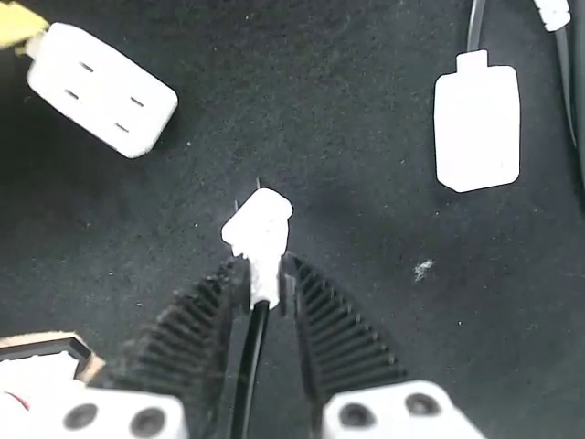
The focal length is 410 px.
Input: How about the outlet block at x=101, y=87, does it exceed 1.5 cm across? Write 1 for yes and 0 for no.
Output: 1
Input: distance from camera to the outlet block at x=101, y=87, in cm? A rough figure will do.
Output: 16
